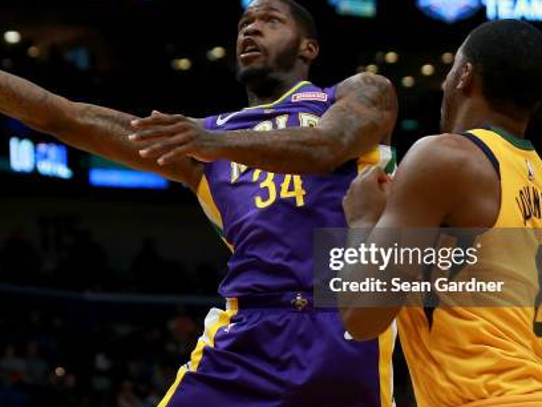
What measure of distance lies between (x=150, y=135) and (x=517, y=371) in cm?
131

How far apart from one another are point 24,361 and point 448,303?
1332 cm

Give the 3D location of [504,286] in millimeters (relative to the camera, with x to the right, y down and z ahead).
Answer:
(643, 229, 3483)

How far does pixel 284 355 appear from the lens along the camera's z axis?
4.48m

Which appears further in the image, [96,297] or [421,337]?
[96,297]

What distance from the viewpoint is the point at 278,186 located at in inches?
188

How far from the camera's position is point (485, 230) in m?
3.42

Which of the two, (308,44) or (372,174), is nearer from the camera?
(372,174)

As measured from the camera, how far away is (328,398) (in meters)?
4.45

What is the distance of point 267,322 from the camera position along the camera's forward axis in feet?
14.9

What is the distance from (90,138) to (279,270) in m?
0.93

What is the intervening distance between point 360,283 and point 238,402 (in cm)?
125

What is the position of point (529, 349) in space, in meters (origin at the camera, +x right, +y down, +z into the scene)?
(0.72, 0.40, 3.50)

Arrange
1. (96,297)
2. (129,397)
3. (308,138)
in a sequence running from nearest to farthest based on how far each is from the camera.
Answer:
(308,138)
(129,397)
(96,297)

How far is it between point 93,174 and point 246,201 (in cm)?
1668

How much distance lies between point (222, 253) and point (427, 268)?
1973cm

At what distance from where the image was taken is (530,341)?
11.5 feet

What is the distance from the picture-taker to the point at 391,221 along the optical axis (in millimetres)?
3356

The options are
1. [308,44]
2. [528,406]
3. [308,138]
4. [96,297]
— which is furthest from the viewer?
[96,297]

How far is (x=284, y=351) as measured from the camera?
4.50 metres

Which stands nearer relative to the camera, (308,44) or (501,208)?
(501,208)

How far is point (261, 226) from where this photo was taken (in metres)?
4.69

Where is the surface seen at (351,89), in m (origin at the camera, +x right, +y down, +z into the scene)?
(0.31, -0.44, 4.88)
